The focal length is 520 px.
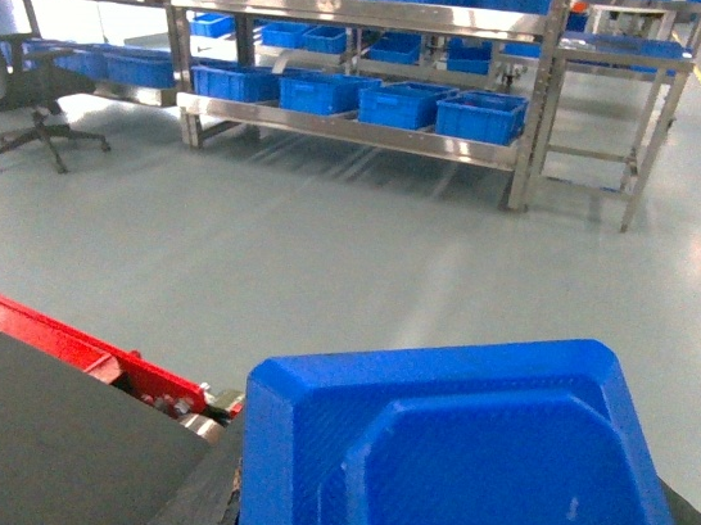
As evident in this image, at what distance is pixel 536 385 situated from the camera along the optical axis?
66 mm

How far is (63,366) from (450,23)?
2162mm

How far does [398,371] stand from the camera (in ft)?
0.216

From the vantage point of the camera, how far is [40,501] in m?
0.356

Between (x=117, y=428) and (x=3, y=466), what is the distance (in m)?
0.077

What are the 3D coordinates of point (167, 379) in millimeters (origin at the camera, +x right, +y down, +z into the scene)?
(-164, 105, 467)

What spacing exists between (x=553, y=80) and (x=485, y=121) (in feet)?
1.128

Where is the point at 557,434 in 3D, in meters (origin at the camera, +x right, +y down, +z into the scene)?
(0.025, 0.021, 0.061)

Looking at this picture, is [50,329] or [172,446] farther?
[50,329]

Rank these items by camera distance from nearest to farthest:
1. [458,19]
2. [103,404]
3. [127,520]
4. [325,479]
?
1. [325,479]
2. [127,520]
3. [103,404]
4. [458,19]

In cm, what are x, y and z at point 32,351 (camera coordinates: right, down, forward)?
(-29.3, 8.2, 48.3)

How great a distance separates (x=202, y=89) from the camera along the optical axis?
291.0 centimetres

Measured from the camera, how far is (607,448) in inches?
2.36

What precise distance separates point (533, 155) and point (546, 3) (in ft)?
2.319

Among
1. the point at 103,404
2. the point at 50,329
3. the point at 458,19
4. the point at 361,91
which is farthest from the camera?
the point at 361,91

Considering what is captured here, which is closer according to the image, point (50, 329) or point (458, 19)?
point (50, 329)

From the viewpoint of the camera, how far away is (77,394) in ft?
1.443

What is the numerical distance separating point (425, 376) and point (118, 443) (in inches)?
16.01

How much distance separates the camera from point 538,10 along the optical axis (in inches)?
97.66

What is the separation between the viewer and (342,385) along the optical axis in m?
0.064

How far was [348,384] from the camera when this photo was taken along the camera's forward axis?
6.4cm

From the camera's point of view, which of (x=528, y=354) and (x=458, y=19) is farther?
(x=458, y=19)
